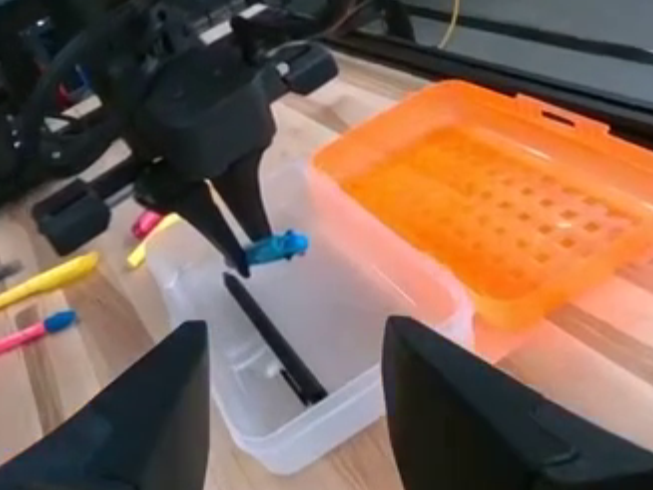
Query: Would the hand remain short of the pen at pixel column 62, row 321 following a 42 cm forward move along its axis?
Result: no
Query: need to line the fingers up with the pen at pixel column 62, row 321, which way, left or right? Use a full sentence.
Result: For alignment with the pen at pixel column 62, row 321, the direction of travel is left.
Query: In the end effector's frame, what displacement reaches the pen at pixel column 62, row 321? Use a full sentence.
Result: Move the gripper 13.7 cm to the left, 17.3 cm down and 32.9 cm forward.
